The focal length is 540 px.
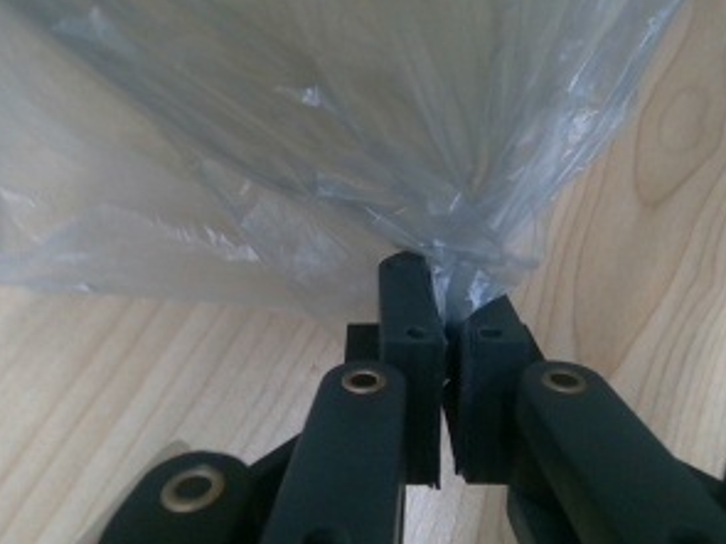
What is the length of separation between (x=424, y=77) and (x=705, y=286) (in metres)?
0.091

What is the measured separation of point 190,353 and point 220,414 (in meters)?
0.022

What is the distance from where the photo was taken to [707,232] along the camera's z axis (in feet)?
0.450

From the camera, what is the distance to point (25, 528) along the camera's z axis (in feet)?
0.481

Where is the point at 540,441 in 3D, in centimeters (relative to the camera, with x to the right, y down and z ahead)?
(2.1, 2.0, 6.4)

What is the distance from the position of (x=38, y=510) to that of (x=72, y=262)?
2.97 inches

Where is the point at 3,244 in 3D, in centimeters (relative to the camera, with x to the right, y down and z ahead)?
(-12.4, -0.9, 18.6)

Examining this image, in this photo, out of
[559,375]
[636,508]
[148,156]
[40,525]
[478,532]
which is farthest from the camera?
[148,156]

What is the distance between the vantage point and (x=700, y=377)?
124 mm

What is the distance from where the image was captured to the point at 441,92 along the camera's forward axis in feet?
0.467

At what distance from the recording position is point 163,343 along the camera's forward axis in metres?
0.161

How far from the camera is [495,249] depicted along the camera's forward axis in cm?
12.0

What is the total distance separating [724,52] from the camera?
0.158 m

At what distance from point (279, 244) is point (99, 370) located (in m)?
0.066

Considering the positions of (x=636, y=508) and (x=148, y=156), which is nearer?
(x=636, y=508)

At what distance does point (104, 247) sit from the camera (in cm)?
17.7

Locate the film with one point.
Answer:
(345, 131)

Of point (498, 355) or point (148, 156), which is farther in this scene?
point (148, 156)
